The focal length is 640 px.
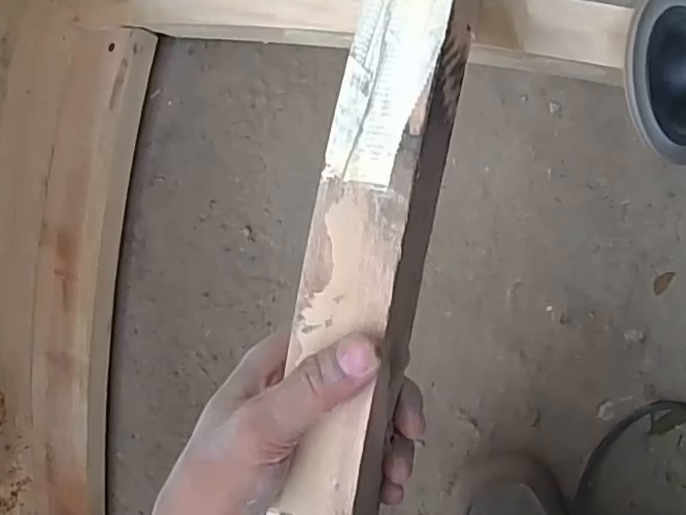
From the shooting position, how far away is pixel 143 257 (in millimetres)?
521

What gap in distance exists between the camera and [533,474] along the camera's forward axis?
46.3 cm

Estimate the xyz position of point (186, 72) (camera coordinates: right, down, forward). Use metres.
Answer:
(-0.135, -0.152, 0.505)

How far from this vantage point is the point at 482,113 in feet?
1.584

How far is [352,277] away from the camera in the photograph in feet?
0.811

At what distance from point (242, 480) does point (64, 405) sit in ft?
1.091

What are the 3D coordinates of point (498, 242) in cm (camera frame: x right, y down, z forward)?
(12.1, -1.1, 48.5)

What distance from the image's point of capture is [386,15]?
24.0cm

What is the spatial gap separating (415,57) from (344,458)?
0.533 ft

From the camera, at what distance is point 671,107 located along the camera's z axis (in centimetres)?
32.0

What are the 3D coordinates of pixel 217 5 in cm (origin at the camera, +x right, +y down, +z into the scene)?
(-9.4, -17.6, 42.0)

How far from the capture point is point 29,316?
0.500 metres

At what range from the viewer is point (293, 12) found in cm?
40.0

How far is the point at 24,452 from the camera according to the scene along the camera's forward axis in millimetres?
509
